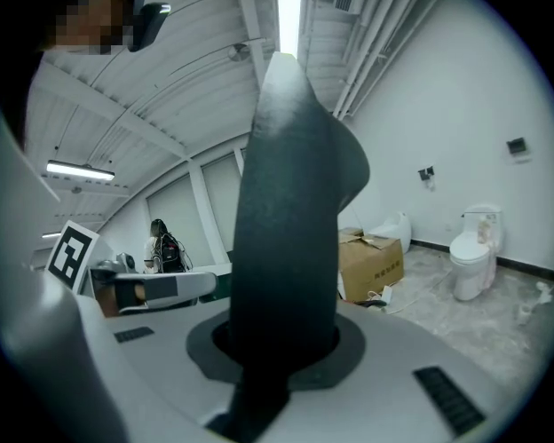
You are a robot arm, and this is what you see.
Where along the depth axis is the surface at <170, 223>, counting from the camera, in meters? 2.453
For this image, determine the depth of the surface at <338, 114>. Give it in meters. 1.958
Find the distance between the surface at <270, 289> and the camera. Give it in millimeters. 48
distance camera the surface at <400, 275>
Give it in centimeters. 106.9
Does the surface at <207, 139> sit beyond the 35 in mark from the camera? yes
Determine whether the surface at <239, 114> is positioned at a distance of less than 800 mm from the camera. no
